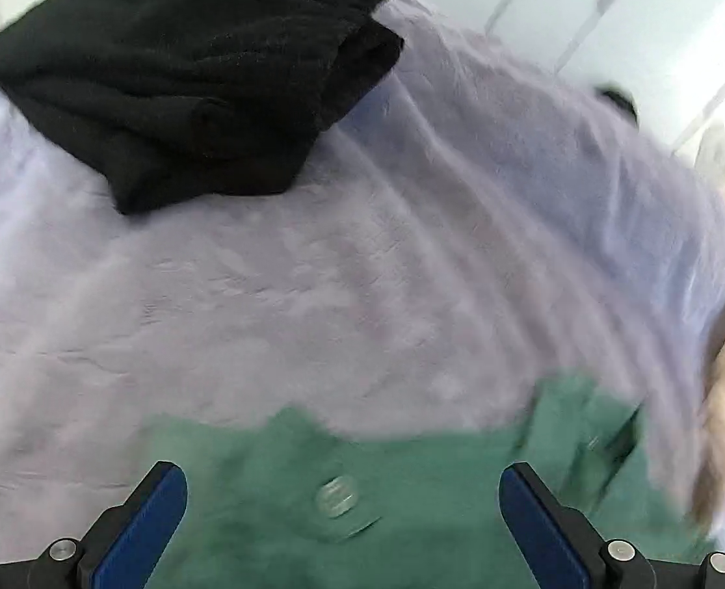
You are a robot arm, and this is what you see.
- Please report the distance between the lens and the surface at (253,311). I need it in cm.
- The depth is 21.4 centimetres.
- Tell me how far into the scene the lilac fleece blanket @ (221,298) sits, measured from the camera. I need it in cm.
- I'd say 21.1 centimetres.
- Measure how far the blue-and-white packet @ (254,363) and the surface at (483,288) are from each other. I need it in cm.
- I can't spot any blue-and-white packet.
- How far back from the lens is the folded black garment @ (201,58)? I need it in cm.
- Its depth is about 22.6 centimetres.
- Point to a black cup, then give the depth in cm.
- I'd need a view that shows the black cup, and this one doesn't.
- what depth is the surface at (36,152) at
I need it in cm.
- It's about 21.8 centimetres away.
